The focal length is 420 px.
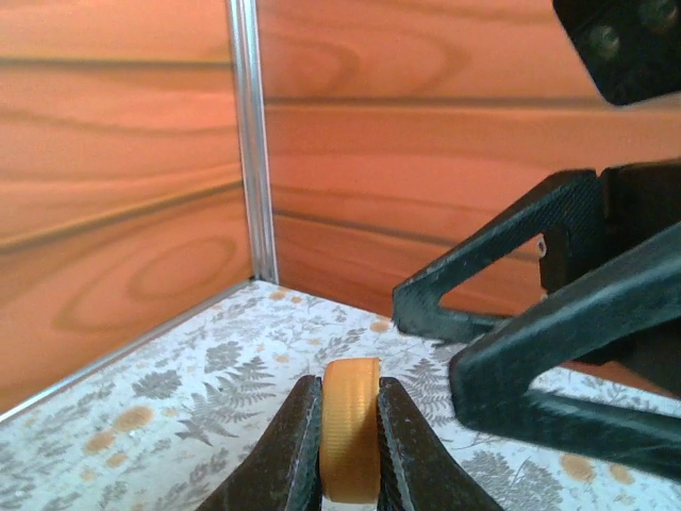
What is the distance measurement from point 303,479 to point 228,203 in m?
0.748

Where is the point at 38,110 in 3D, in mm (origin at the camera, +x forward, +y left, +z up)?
(490, 361, 172)

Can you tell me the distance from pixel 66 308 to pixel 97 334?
0.066m

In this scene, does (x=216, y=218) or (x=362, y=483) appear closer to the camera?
(x=362, y=483)

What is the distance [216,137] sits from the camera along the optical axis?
0.717 m

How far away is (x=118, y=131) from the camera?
575mm

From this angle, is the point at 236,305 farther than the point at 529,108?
Yes

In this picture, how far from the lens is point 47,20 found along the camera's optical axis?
480 millimetres

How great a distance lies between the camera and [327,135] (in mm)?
691

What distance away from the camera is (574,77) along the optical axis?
0.478 m

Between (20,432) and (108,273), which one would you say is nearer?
(20,432)

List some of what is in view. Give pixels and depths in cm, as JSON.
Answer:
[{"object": "small orange cap", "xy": [349, 447], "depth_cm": 7.8}]

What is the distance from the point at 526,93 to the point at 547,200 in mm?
449

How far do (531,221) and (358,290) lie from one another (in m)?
0.631

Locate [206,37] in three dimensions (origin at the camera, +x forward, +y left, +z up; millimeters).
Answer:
(660, 215, 347)

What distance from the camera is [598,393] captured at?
0.499m

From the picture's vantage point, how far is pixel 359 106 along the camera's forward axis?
0.642 metres

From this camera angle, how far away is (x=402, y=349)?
0.590 meters
